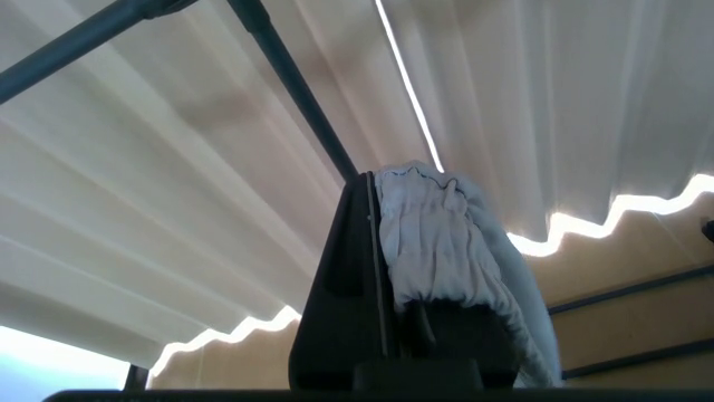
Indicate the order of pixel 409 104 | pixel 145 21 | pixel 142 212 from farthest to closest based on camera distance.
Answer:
pixel 142 212, pixel 409 104, pixel 145 21

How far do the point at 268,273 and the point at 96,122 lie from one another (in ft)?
1.986

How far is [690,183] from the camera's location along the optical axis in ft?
3.136

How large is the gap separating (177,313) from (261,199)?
0.663 meters

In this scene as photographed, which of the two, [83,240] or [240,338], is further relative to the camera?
[240,338]

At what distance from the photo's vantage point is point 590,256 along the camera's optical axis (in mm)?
1038

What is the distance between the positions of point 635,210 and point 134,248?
4.623 ft

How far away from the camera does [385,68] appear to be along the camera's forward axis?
24.90 inches

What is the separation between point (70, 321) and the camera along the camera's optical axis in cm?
116.5

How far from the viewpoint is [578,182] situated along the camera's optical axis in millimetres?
919

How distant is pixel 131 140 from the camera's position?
0.689 meters

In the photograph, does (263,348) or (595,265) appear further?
(263,348)

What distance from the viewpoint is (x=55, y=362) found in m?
1.210

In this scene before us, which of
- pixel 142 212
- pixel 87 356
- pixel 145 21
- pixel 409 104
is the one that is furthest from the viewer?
pixel 87 356

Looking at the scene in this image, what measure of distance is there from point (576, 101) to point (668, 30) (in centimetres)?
17.2

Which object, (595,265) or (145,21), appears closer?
(145,21)

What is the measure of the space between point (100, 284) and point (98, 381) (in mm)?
544

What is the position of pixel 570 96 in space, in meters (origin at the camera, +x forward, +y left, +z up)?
(0.716, -0.444, 0.209)

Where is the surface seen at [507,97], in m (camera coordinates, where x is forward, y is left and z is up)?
(0.706, -0.310, 0.203)

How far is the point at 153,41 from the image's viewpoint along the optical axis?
558 mm

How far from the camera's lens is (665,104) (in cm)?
75.2

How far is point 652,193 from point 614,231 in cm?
14.0

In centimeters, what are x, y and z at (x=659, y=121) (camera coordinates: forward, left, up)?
(78.5, -68.8, 17.6)
